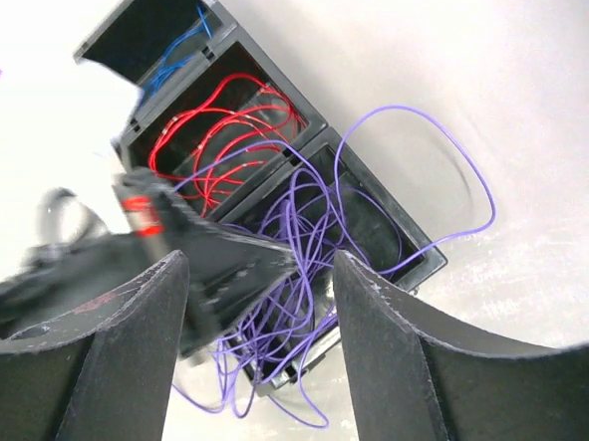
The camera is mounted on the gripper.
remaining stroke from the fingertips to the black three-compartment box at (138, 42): 11.8 in
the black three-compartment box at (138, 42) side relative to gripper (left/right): left
